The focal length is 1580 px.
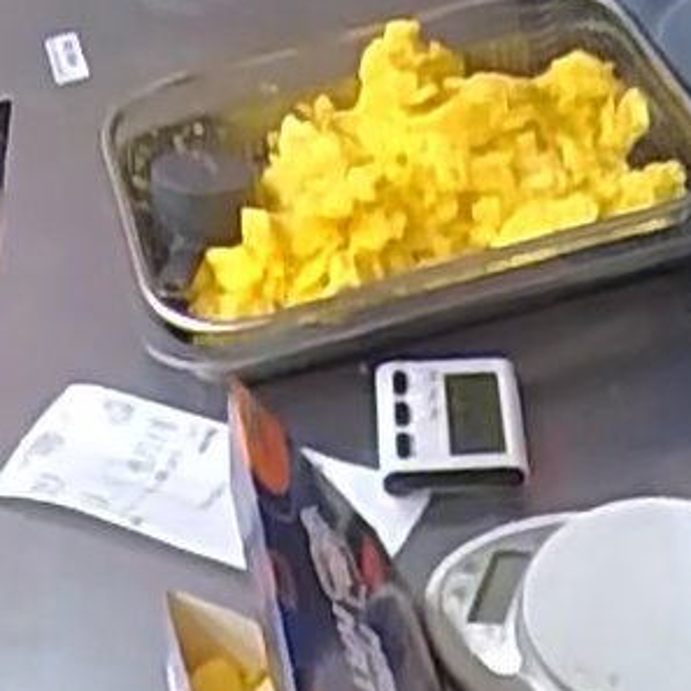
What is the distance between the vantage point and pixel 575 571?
64.5cm

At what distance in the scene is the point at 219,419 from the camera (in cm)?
77.1

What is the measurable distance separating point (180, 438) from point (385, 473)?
11.0 centimetres

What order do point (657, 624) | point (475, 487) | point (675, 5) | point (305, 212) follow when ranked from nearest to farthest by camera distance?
point (657, 624), point (475, 487), point (305, 212), point (675, 5)

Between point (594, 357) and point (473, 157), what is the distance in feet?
0.40

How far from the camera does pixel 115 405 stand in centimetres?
77.9

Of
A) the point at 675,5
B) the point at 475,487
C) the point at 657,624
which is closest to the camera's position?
the point at 657,624

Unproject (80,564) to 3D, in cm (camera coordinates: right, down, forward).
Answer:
(-11.9, 9.9, 71.7)

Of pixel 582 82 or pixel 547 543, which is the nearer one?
pixel 547 543

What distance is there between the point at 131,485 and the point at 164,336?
0.07m

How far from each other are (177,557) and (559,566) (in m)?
0.17

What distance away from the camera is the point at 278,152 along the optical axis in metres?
0.87

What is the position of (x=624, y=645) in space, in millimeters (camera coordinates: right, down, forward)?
(108, 116, 605)

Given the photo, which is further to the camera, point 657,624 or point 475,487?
point 475,487

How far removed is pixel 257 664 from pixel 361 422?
19.5 cm

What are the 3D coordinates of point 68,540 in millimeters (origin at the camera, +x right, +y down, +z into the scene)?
(-126, 89, 726)

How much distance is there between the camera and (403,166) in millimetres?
805

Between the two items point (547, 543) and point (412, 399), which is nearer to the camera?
point (547, 543)

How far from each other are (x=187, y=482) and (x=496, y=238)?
0.647 feet

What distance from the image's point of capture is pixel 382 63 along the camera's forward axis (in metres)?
0.84

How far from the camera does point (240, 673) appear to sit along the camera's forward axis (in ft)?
2.08

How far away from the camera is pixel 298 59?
88.7 cm

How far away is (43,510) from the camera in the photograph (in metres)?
0.73
